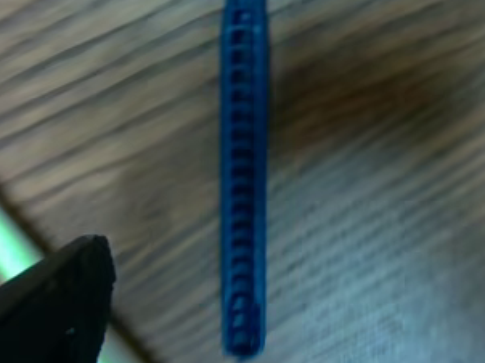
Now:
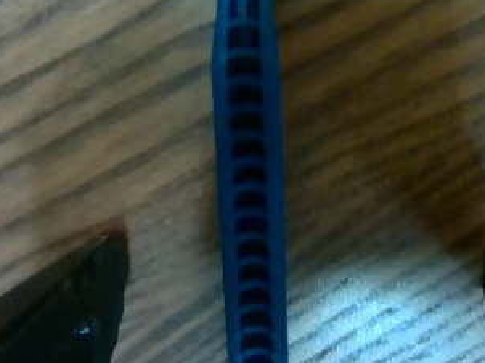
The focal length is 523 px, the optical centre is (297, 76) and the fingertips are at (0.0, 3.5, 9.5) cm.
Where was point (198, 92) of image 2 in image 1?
[210, 59]
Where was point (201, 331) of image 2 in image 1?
[201, 243]
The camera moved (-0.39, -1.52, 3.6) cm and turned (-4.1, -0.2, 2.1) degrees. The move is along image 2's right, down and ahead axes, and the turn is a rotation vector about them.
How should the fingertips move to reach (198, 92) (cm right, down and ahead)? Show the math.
Match in image 1: (210, 59)
Lens distortion: small
Corrected for the turn = (210, 59) rotated by (4.1, 0.2, -2.1) degrees = (210, 25)
Shift in y = 25 − 92 = -67 px
Pixels from centre = 25 − 76 = -51 px
Depth = (focal length × move down − pixels from centre × move ahead) / shift = (523 × (-1.52) − (-51) × 3.6) / (-67) = (-794.96 − (-183.6)) / (-67) = -611.36 / (-67) = 9.1 cm
Right of the camera = (x − centre x) × depth / focal length = (198 − 297) × 9.1 / 523 = -1.7 cm
Down from the camera = (y − centre y) × depth / focal length = (92 − 76) × 9.1 / 523 = 0.3 cm
Offset = (right, down, depth) − fingertips = (-1.7, 0.3, 9.1) − (0.0, 3.5, 9.5) = (-1.7, -3.2, -0.4) cm
Between the fingers? no
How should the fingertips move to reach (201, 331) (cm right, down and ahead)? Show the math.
Match in image 1: (201, 243)
Lens distortion: small
Corrected for the turn = (201, 243) rotated by (4.1, 0.2, -2.1) degrees = (210, 206)
Shift in y = 206 − 331 = -125 px
Pixels from centre = 206 − 76 = 130 px
Depth = (focal length × move down − pixels from centre × move ahead) / shift = (523 × (-1.52) − 130 × 3.6) / (-125) = (-794.96 − 468) / (-125) = -1262.96 / (-125) = 10.1 cm
Right of the camera = (x − centre x) × depth / focal length = (201 − 297) × 10.1 / 523 = -1.9 cm
Down from the camera = (y − centre y) × depth / focal length = (331 − 76) × 10.1 / 523 = 4.9 cm
Offset = (right, down, depth) − fingertips = (-1.9, 4.9, 10.1) − (0.0, 3.5, 9.5) = (-1.9, 1.4, 0.6) cm
Between the fingers? maybe
